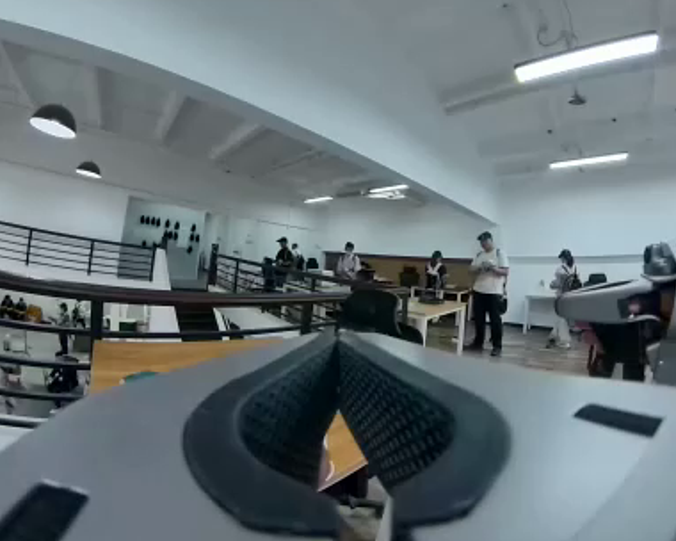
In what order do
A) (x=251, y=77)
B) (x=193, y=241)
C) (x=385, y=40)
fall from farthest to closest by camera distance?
(x=193, y=241), (x=385, y=40), (x=251, y=77)

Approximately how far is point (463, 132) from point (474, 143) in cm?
49.0

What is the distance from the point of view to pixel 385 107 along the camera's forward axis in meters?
2.341

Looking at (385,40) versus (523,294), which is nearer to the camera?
(385,40)

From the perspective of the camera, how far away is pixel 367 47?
2078 mm

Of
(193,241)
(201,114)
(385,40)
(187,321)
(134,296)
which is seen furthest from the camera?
(193,241)

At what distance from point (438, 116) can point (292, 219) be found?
4.603 meters

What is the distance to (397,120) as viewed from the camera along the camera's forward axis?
2494mm

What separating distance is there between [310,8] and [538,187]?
5269mm

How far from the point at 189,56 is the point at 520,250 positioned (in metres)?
5.952

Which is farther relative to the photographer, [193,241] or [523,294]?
[193,241]

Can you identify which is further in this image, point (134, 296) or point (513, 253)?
point (513, 253)

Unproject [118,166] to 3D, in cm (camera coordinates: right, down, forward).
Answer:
(-470.8, -195.8, 442.7)

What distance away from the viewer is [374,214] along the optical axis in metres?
6.864

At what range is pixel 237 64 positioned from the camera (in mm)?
1267

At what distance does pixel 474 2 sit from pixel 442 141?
183.7cm

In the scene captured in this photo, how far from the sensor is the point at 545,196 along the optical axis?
442.6 cm

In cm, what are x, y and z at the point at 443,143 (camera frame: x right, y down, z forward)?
(149.6, -171.3, 327.5)

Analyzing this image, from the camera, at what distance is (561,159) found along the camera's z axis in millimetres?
3521

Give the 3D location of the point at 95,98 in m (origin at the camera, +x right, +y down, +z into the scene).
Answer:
(-4.276, -2.686, 3.006)

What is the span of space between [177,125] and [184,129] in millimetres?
189

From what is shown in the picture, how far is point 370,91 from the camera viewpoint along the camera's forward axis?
2175 millimetres

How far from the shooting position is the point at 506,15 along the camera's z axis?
5.130ft
